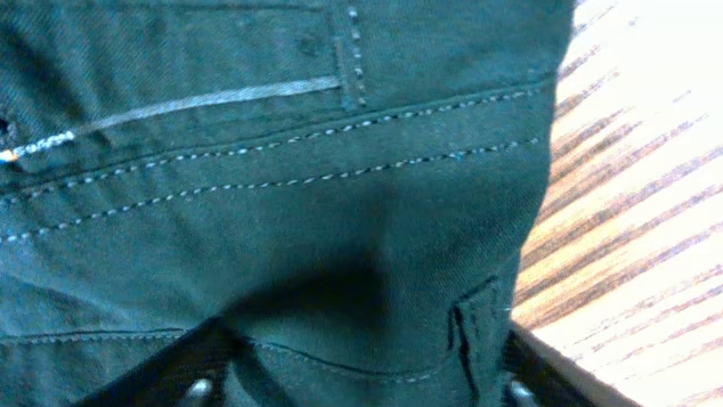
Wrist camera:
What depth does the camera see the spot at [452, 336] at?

8.5 cm

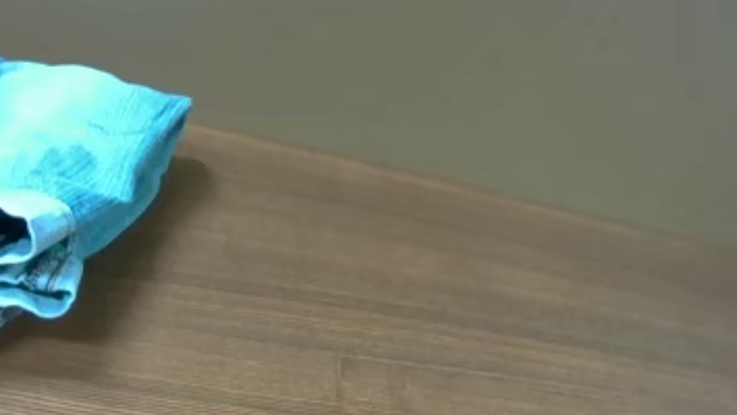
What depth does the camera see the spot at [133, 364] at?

33.3 cm

